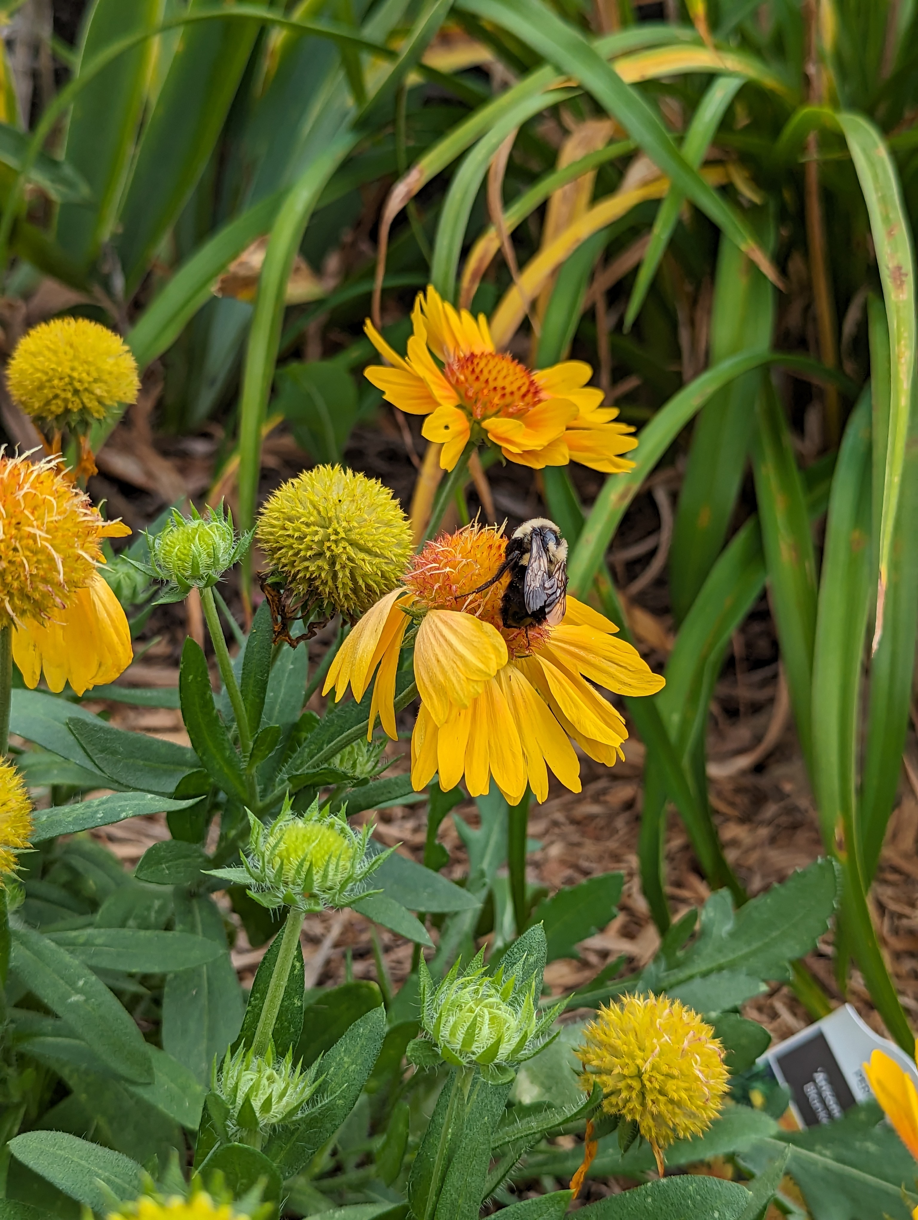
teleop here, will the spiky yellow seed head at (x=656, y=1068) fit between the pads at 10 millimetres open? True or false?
False.

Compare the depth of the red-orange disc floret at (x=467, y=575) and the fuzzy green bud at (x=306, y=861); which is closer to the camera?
The fuzzy green bud.

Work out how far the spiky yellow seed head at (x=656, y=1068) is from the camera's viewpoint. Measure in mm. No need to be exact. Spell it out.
Two hundred twenty-nine millimetres.

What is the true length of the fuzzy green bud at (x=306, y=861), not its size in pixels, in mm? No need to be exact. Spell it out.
Twenty-six millimetres.

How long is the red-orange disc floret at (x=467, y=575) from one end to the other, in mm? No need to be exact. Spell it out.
Twenty-four millimetres.

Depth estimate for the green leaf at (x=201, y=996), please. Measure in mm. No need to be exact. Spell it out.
Two hundred forty-nine millimetres.

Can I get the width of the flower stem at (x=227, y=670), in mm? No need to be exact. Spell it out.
Two millimetres.

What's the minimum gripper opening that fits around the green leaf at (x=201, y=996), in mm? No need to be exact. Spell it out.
Thirteen millimetres.

